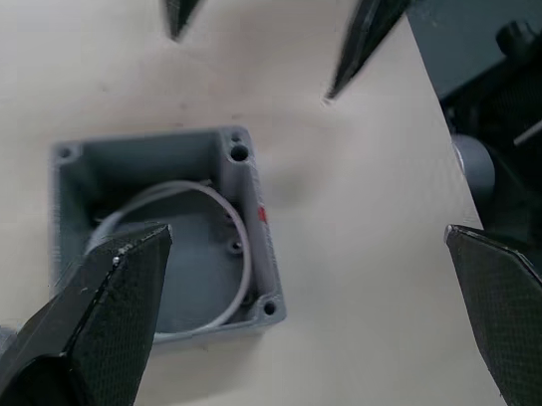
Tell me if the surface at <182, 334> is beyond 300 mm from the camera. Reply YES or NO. NO.
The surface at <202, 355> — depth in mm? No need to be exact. About 157 mm.
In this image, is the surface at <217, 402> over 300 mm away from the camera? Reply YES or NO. NO.
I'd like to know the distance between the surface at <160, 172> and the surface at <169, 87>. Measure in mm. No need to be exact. About 66 mm.
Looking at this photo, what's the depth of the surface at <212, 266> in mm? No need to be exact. About 165 mm.
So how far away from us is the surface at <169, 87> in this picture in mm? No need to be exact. About 206 mm.
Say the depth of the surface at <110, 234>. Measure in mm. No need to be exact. About 158 mm.
